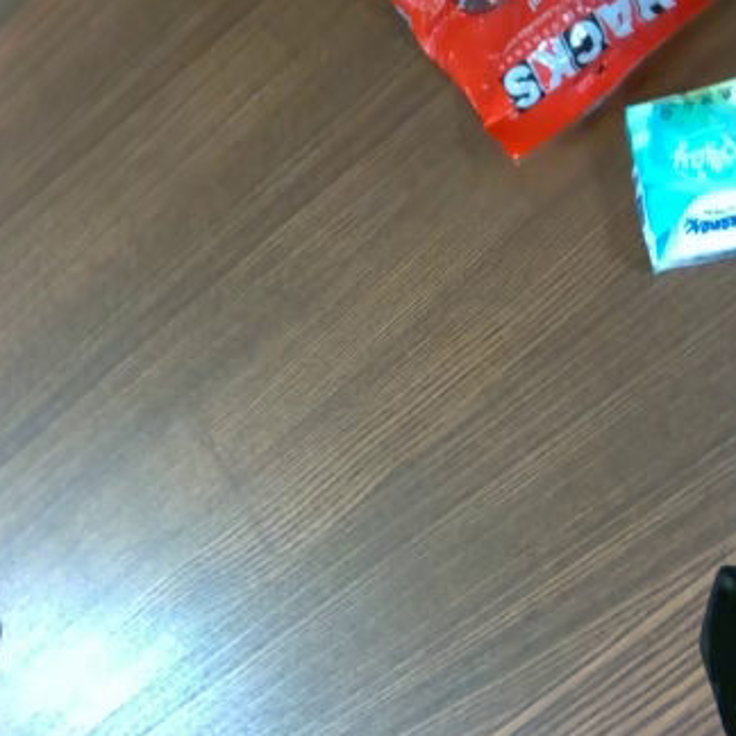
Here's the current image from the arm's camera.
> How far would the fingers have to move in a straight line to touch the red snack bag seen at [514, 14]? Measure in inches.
12.8 inches
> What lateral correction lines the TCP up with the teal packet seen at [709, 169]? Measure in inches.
6.0 inches to the right
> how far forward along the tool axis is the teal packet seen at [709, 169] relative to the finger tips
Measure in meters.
0.243 meters
